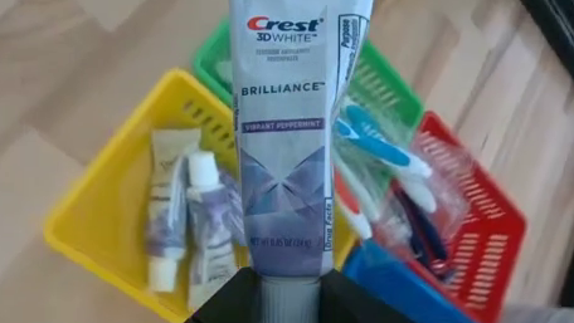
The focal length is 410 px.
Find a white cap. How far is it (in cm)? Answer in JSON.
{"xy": [163, 267], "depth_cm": 24.3}
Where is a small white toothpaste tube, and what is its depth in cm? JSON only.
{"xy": [174, 142], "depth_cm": 24.7}
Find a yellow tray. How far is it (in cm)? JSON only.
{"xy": [96, 225], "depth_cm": 24.3}
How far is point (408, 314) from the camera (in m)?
0.322
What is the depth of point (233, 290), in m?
0.088
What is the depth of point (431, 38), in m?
0.406
